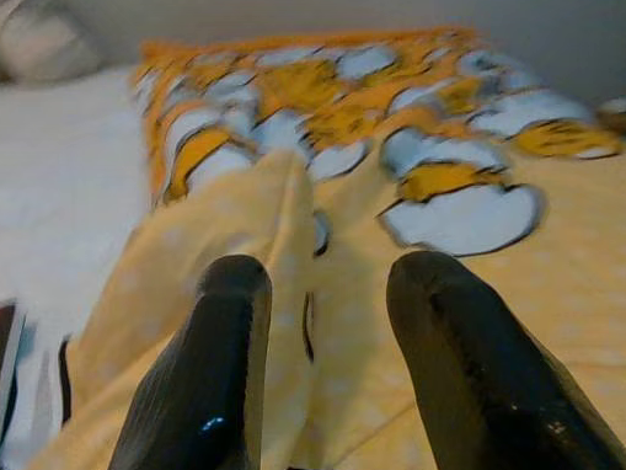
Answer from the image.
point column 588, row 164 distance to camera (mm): 495
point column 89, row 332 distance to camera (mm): 249
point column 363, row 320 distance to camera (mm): 322
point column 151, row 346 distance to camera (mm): 231
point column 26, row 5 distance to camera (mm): 1102
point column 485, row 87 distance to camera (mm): 729
